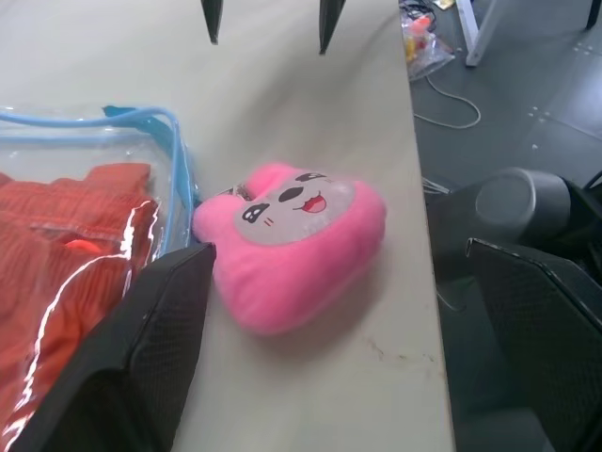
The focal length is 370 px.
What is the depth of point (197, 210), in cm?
19.0
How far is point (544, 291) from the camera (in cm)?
7.1
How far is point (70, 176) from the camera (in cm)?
24.3
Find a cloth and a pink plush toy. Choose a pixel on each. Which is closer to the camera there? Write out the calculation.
Cloth: at (76, 237), depth ≈ 17.6 cm
Pink plush toy: at (292, 245), depth ≈ 15.4 cm
Depths: 15.4 < 17.6
Closer to the camera: pink plush toy
